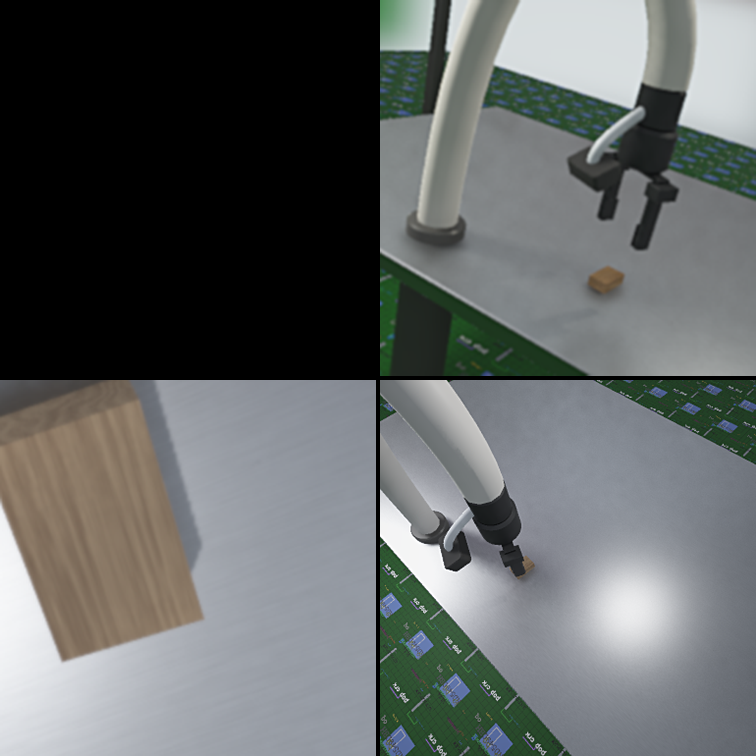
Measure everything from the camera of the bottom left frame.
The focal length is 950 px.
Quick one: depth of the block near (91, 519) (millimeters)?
182 mm
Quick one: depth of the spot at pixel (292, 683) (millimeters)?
230 mm
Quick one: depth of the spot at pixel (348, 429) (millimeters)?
202 mm
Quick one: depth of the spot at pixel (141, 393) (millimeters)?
188 mm
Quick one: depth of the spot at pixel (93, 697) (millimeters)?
222 mm
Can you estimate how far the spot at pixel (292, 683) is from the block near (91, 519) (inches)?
2.9 in
